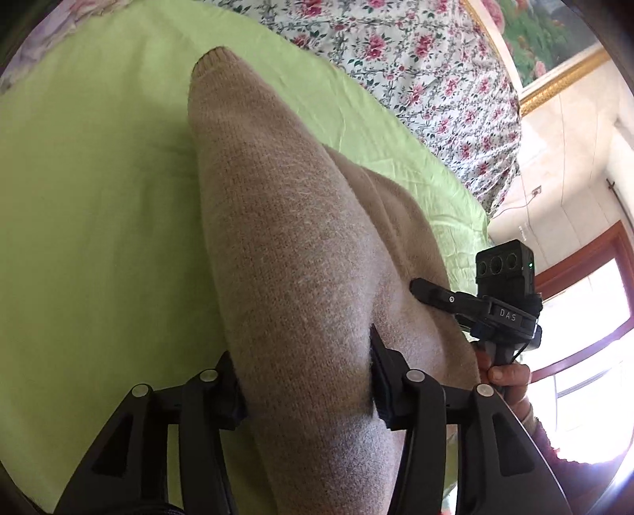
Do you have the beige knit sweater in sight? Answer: Yep
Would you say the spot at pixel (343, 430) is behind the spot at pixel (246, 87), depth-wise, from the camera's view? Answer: Nope
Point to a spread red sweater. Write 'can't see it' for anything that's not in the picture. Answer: can't see it
